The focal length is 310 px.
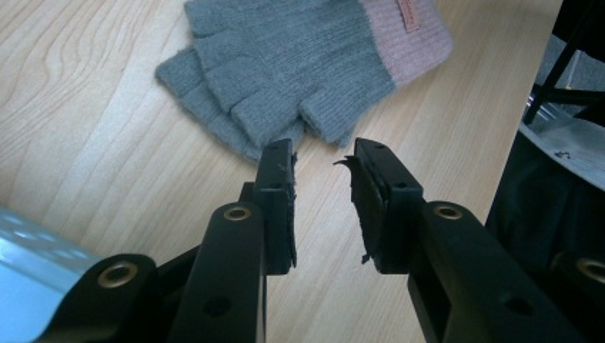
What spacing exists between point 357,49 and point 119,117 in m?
0.14

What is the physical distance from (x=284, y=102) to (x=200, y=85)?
4.9cm

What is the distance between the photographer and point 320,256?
179mm

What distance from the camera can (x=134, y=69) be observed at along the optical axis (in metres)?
0.18

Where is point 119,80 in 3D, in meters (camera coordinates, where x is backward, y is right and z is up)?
(-0.172, -0.102, 0.051)

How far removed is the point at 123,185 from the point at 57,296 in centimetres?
5.8

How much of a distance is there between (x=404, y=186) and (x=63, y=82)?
0.18 meters

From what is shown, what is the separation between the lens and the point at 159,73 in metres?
0.17

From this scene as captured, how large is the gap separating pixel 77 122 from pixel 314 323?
0.549 ft

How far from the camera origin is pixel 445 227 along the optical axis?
6.9 cm

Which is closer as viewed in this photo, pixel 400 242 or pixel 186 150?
pixel 400 242

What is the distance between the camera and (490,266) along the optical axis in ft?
0.19

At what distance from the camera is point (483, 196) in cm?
21.9

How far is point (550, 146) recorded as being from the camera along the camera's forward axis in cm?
25.5

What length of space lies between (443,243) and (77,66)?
19.9 centimetres

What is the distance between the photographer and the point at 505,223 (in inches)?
9.15

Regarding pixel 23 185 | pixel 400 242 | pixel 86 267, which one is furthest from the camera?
pixel 23 185

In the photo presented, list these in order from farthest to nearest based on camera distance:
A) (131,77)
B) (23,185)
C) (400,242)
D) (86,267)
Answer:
(131,77)
(23,185)
(86,267)
(400,242)

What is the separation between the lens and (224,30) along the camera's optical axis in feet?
0.61

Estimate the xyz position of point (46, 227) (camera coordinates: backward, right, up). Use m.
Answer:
(-0.148, -0.123, -0.028)

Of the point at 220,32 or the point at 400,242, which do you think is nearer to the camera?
the point at 400,242

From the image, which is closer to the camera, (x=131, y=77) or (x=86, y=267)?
(x=86, y=267)

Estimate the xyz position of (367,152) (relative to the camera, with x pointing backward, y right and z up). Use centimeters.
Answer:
(-9.8, 2.1, 0.6)
